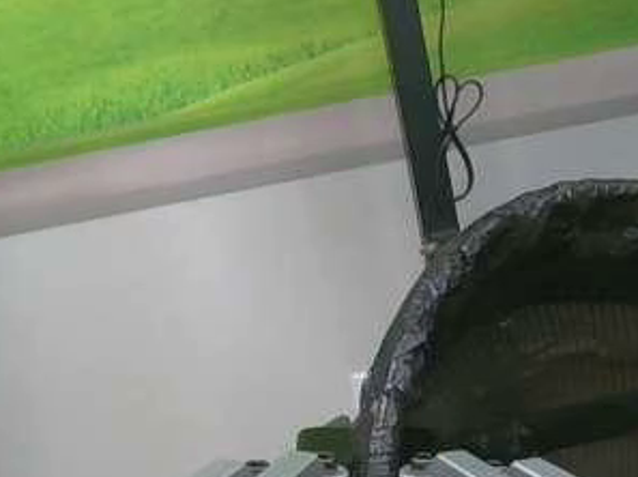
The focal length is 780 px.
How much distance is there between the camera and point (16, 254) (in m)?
0.888

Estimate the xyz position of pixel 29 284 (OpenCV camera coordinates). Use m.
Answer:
(-0.333, 0.053, 0.888)

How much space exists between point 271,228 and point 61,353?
28.0 centimetres

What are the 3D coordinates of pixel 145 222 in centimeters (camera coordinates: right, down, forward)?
(-19.9, -1.8, 88.7)

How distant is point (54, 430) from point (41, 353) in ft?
0.295

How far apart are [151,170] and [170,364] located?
221mm

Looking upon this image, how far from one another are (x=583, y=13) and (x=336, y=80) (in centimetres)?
28.7

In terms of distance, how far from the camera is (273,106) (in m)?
0.884

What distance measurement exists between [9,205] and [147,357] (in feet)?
0.771

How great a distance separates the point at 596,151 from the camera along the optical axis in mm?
885

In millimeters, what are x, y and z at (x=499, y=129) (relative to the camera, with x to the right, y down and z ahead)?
(201, -122, 885)

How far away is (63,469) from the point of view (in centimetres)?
89.0

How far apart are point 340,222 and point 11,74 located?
0.412m

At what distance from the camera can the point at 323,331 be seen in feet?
2.913

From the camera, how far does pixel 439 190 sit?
77.2 centimetres

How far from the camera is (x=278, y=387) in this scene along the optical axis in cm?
88.9

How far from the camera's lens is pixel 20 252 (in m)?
0.887

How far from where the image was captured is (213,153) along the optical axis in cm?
88.5
